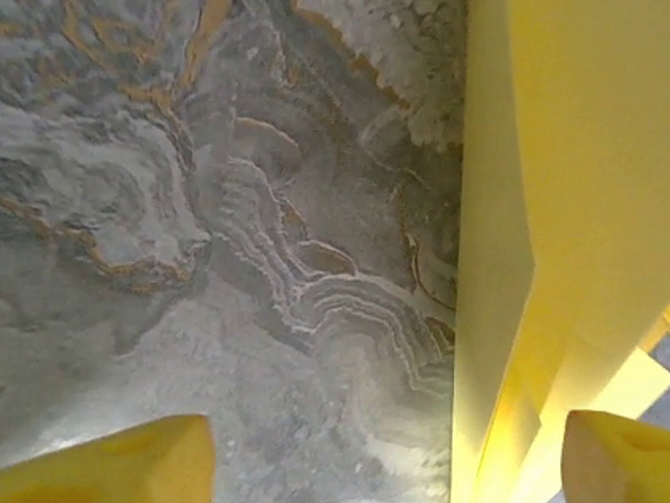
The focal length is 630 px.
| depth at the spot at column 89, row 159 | 9 cm |
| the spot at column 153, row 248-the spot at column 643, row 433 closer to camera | The spot at column 643, row 433 |
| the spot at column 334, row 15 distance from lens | 11 cm |
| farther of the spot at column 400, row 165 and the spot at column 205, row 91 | The spot at column 400, row 165 |
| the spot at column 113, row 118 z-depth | 9 cm |
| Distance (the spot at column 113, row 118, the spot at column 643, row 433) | 9 cm |
